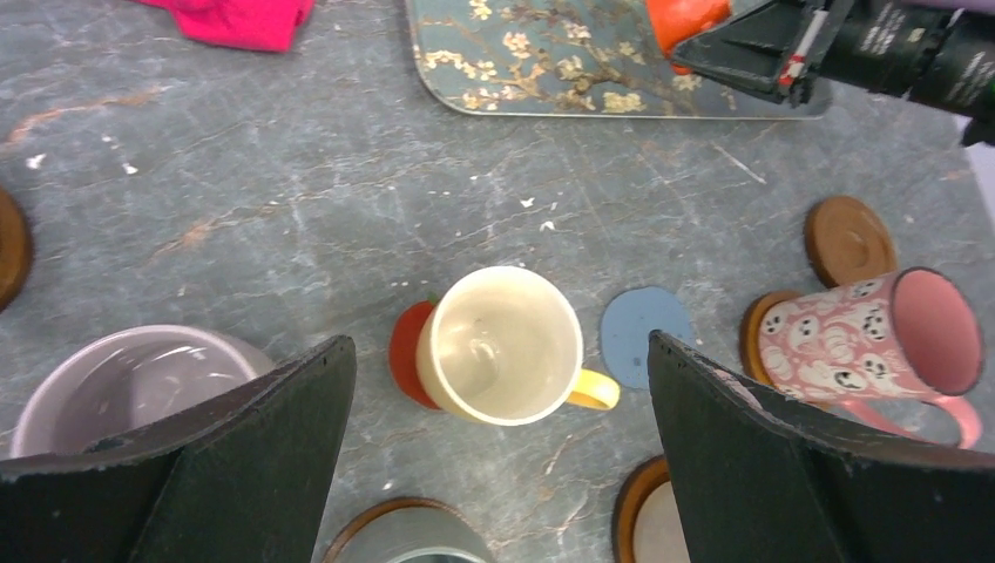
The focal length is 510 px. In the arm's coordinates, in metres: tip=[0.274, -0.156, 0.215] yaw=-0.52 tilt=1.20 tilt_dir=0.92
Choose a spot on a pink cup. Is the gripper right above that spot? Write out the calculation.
Pink cup: at (875, 339)
Going straight down, the gripper lands at: (428, 386)
Offset right in the picture ≈ 0.287 m
Offset up in the picture ≈ 0.033 m
Picture right, in the arm's axes = (cos(yaw), sin(yaw)) = (cos(-0.52), sin(-0.52)) = (0.868, -0.497)
Picture up, in the arm's axes = (-sin(yaw), cos(yaw)) = (0.497, 0.868)
Move = offset right × picture right + offset up × picture up = 0.287 × (0.868, -0.497) + 0.033 × (0.497, 0.868) = (0.266, -0.114) m
New position = tip + move = (0.274, -0.156) + (0.266, -0.114) = (0.540, -0.270) m
Length of the move = √(0.266² + (-0.114)²) = 0.289 m
Lined up (within 0.02 m)? 0.289 ≥ 0.02, so no
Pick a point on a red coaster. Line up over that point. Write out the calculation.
Red coaster: at (405, 357)
Going straight down, the gripper lands at: (428, 386)
Offset right in the picture ≈ -0.002 m
Offset up in the picture ≈ 0.027 m
Picture right, in the arm's axes = (cos(yaw), sin(yaw)) = (cos(-0.52), sin(-0.52)) = (0.868, -0.497)
Picture up, in the arm's axes = (-sin(yaw), cos(yaw)) = (0.497, 0.868)
Move = offset right × picture right + offset up × picture up = -0.002 × (0.868, -0.497) + 0.027 × (0.497, 0.868) = (0.012, 0.024) m
New position = tip + move = (0.274, -0.156) + (0.012, 0.024) = (0.286, -0.132) m
Length of the move = √(0.012² + 0.024²) = 0.027 m
Already lined up (within 0.02 m)? 0.027 ≥ 0.02, so no
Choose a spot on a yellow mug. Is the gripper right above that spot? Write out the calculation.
Yellow mug: at (499, 354)
Going straight down, the gripper lands at: (428, 386)
Offset right in the picture ≈ 0.062 m
Offset up in the picture ≈ 0.031 m
Picture right, in the arm's axes = (cos(yaw), sin(yaw)) = (cos(-0.52), sin(-0.52)) = (0.868, -0.497)
Picture up, in the arm's axes = (-sin(yaw), cos(yaw)) = (0.497, 0.868)
Move = offset right × picture right + offset up × picture up = 0.062 × (0.868, -0.497) + 0.031 × (0.497, 0.868) = (0.069, -0.004) m
New position = tip + move = (0.274, -0.156) + (0.069, -0.004) = (0.343, -0.160) m
Length of the move = √(0.069² + (-0.004)²) = 0.069 m
Lined up (within 0.02 m)? 0.069 ≥ 0.02, so no
